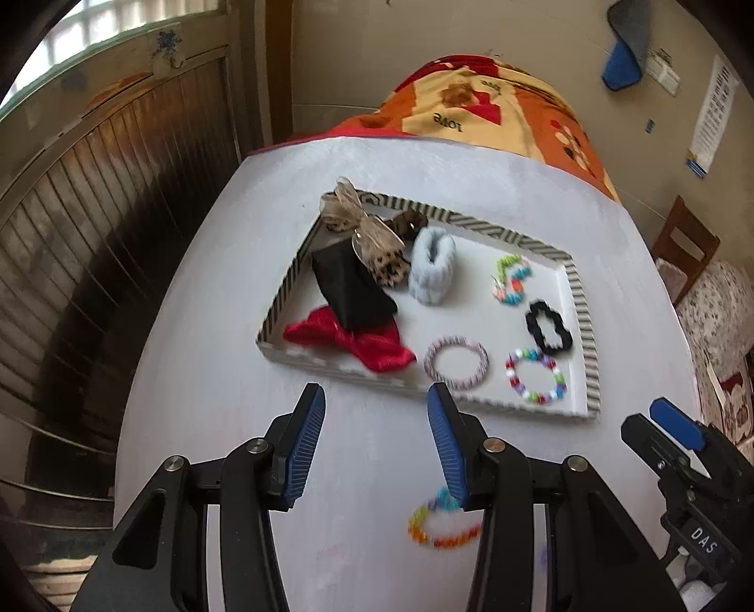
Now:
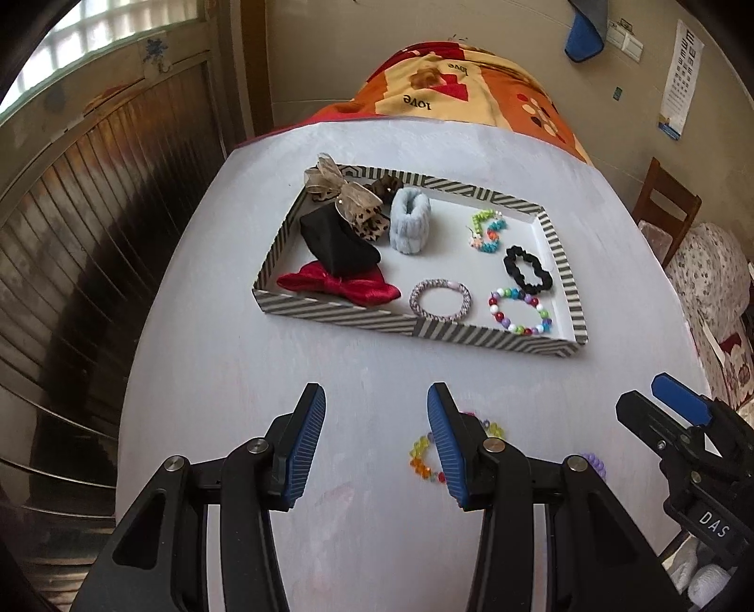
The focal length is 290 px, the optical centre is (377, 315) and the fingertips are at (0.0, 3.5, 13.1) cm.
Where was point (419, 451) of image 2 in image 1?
[417, 520]
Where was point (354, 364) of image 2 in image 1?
[360, 427]
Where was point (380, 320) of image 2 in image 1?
[391, 386]
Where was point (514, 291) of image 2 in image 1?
[533, 353]
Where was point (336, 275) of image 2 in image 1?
[348, 330]
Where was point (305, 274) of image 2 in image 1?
[314, 322]
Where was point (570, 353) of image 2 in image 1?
[580, 422]
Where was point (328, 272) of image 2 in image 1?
[340, 323]
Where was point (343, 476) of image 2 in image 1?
[341, 536]
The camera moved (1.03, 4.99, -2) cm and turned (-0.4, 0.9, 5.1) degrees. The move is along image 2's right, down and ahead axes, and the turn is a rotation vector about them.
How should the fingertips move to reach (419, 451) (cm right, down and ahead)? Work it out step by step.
In image 1: (417, 520)
Lens distortion: too large to triangulate
Depth ≈ 20.8 cm
Right of the camera ≈ 3.3 cm
Down from the camera ≈ 10.6 cm
Offset = (right, down, depth) − fingertips = (3.3, 10.6, 20.8) − (0.0, 3.5, 13.1) = (3.3, 7.1, 7.7) cm
Between the fingers? no
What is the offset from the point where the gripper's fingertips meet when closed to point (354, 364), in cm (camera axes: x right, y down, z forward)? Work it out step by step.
In image 1: (360, 427)
Lens distortion: too large to triangulate
Depth ≈ 24.8 cm
Right of the camera = (x − centre x) × depth / focal length = (354 − 377) × 24.8 / 290 = -2.0 cm
Down from the camera = (y − centre y) × depth / focal length = (364 − 315) × 24.8 / 290 = 4.2 cm
Offset = (right, down, depth) − fingertips = (-2.0, 4.2, 24.8) − (0.0, 3.5, 13.1) = (-2.0, 0.7, 11.7) cm
Between the fingers? no
